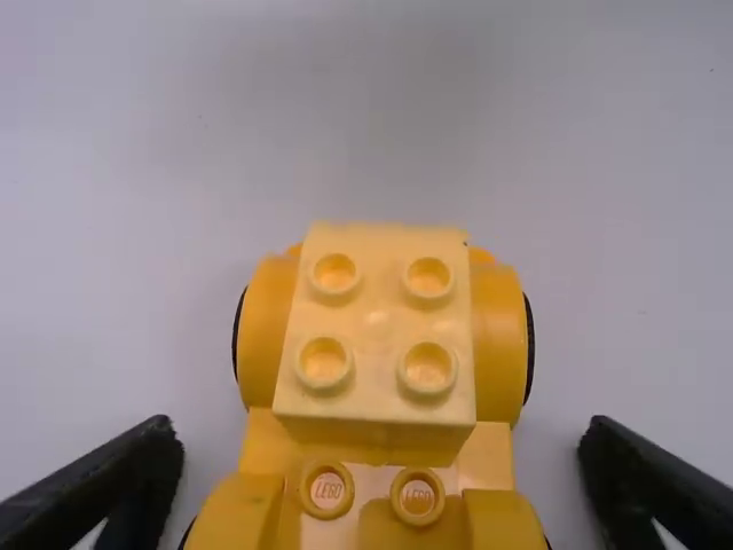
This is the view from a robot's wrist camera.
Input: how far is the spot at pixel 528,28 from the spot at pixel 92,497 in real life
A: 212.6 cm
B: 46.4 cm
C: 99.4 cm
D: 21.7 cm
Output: D
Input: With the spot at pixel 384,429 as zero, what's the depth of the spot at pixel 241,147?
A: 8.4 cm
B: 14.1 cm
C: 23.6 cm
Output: A
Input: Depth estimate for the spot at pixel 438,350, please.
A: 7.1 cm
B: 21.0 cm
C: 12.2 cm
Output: A
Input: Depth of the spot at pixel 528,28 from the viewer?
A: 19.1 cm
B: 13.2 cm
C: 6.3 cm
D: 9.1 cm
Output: A
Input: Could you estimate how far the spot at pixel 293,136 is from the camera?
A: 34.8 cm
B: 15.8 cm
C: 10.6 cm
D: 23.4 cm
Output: B
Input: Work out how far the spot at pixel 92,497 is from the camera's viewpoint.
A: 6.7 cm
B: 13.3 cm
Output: A
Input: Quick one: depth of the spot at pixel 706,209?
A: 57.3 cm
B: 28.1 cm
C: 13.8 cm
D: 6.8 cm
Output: C
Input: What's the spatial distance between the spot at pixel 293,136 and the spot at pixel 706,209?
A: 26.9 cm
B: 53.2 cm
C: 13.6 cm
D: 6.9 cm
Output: C
